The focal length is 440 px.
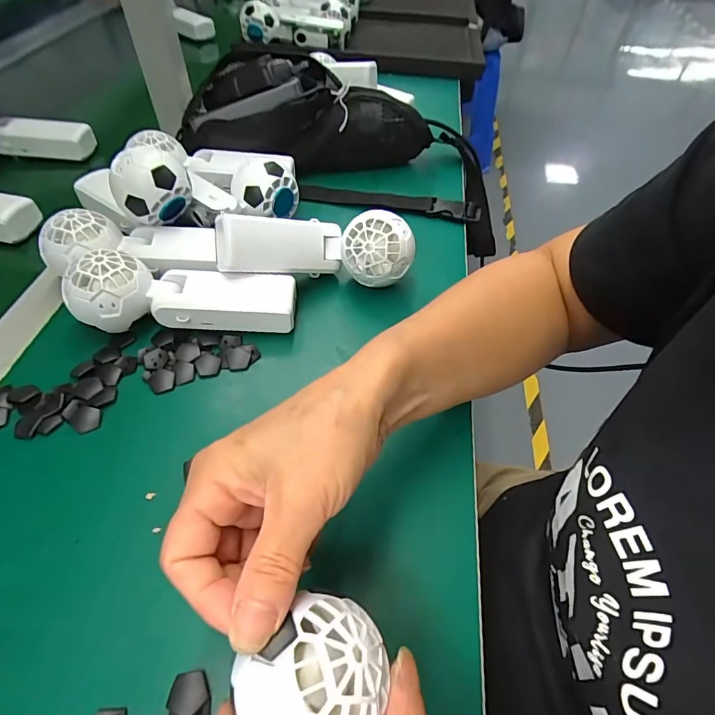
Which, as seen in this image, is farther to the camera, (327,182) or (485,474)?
(327,182)

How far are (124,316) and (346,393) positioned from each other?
0.738ft

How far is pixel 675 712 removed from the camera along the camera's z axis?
0.432ft

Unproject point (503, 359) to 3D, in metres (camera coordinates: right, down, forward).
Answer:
(0.095, 0.002, 0.281)

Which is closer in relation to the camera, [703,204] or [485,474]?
[703,204]

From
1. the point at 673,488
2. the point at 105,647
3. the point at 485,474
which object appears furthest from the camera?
the point at 485,474

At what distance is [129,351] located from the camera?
1.123 feet

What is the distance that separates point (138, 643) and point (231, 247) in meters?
0.258

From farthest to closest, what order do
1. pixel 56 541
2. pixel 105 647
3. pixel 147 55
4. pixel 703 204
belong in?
pixel 147 55
pixel 56 541
pixel 105 647
pixel 703 204

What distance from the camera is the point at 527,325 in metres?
0.284

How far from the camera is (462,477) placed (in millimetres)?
271

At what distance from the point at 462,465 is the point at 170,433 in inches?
7.69

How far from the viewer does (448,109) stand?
79.8cm

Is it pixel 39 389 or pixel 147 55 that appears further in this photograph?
pixel 147 55

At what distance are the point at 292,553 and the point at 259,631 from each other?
29 millimetres

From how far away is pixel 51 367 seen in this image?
0.329 metres

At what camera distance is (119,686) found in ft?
0.707

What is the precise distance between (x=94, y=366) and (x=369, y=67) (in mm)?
488

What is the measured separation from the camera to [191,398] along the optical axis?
318mm

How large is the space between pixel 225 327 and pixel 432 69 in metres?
0.645

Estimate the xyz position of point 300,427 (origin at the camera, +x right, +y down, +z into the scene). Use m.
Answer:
(-0.024, 0.029, 0.181)

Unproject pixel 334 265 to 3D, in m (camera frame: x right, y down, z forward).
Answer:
(-0.021, -0.081, 0.384)

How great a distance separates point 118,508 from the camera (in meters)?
0.267
